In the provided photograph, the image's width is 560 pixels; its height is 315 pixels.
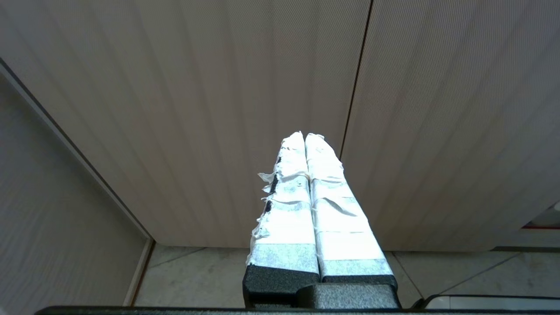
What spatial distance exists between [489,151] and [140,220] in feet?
2.23

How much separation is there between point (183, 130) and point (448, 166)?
1.349 ft

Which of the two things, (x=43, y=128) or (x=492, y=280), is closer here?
(x=43, y=128)

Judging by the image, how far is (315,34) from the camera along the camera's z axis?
0.970 feet

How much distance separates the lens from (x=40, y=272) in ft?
1.47

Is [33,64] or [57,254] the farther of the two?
[57,254]

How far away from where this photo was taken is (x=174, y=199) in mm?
558

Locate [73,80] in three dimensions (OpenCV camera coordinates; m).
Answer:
(-0.258, -0.100, 0.352)

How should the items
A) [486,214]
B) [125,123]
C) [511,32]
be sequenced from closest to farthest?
1. [511,32]
2. [125,123]
3. [486,214]

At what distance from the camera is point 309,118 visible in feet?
1.26

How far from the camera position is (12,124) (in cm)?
39.8

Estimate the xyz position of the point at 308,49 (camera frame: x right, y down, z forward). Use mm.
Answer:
(30, -121, 308)

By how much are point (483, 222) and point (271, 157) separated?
18.78 inches

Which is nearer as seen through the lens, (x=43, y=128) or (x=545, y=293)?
(x=43, y=128)

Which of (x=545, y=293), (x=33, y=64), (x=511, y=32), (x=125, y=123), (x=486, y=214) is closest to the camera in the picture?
(x=511, y=32)

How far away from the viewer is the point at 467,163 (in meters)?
0.45

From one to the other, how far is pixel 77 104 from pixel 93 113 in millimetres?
21

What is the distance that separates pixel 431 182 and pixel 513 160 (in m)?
0.12

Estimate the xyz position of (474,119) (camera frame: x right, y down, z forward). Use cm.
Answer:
(25.7, -5.5, 37.8)

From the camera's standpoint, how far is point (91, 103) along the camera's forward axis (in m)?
0.38

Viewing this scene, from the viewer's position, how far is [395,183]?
1.625 ft

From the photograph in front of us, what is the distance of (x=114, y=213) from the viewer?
626mm

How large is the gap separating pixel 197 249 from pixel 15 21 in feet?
2.03
